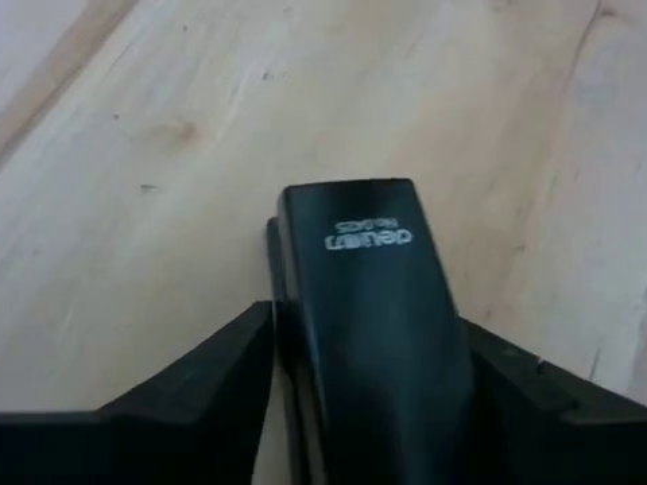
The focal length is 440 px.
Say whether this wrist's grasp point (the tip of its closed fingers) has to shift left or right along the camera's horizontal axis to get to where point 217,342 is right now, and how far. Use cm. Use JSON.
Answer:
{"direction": "left", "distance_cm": 2.6}

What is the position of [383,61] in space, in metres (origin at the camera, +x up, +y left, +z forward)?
(0.054, -0.018, 0.131)

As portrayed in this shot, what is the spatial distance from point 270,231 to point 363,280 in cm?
4.5

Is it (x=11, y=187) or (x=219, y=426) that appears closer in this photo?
(x=219, y=426)

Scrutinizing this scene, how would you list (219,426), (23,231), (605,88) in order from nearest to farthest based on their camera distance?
(219,426) → (23,231) → (605,88)

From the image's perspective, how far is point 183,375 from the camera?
68mm

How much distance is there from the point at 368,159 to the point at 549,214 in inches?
2.15

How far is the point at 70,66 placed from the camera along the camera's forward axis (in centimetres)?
11.3

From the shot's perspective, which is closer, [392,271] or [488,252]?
[392,271]

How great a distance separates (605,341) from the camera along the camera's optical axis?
0.391ft

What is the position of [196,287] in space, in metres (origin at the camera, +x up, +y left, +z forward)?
(-0.011, 0.030, 0.103)

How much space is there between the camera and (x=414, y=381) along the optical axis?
66 millimetres

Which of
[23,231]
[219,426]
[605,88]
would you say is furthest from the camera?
[605,88]

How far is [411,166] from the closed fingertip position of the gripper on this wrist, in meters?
0.05

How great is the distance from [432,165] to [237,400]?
0.08m

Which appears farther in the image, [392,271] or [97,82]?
[97,82]

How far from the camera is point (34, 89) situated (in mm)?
109

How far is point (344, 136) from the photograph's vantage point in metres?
0.12

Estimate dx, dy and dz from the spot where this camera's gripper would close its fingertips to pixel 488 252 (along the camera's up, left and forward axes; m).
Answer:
(0.017, -0.039, 0.010)

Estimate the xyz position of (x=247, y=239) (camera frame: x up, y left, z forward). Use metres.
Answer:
(0.001, 0.019, 0.109)

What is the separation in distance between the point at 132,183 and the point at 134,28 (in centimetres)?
4.7

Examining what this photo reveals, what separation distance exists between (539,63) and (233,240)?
0.11 meters

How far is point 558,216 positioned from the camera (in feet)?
0.42

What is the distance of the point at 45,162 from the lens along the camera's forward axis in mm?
105

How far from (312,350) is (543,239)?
0.288 feet

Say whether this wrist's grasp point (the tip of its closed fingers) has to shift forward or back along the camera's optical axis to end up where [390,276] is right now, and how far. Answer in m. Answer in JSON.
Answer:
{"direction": "back", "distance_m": 0.039}

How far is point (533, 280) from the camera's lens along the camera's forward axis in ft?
0.39
